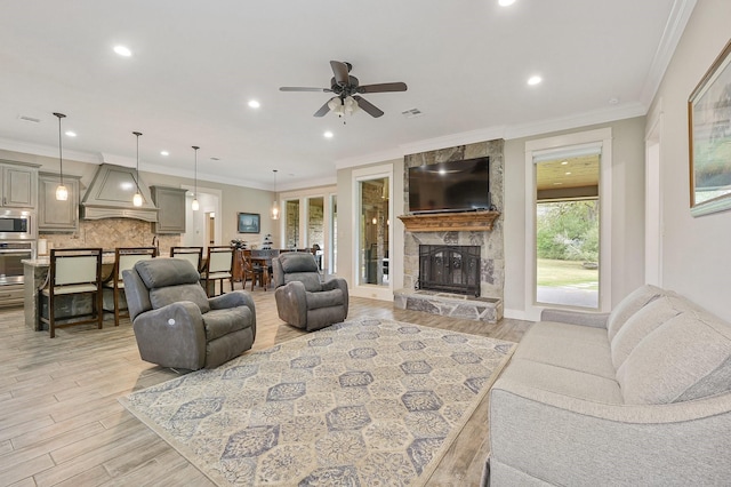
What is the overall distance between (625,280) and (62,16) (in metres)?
6.15

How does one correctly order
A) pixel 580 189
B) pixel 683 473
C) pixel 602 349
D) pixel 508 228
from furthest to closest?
pixel 580 189 > pixel 508 228 > pixel 602 349 > pixel 683 473

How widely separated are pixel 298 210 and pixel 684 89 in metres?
8.48

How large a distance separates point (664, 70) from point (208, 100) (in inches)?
185

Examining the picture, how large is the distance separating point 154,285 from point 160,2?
7.44ft

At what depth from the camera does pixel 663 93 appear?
10.0ft

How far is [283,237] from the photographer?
978 cm

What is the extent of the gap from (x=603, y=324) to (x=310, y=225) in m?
7.65

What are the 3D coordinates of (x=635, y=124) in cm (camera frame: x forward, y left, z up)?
(399, -333, 147)

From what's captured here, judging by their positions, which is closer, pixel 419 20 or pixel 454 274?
pixel 419 20

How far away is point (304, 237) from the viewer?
9328mm

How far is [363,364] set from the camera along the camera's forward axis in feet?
9.91

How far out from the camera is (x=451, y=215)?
520cm

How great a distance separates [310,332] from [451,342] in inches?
67.4

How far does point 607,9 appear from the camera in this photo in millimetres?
2346

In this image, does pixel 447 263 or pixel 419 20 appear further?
pixel 447 263

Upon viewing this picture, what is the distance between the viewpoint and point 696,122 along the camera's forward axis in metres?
2.04

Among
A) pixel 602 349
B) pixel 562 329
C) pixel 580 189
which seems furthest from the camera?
pixel 580 189

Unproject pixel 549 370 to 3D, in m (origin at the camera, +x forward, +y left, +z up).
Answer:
(1.86, -1.06, -0.73)

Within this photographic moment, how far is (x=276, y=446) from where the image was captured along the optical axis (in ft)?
5.99

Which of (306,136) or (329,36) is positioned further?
(306,136)

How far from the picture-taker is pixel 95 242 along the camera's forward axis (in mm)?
6449

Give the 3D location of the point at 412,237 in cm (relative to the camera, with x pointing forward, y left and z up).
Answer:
(585, -86, 11)
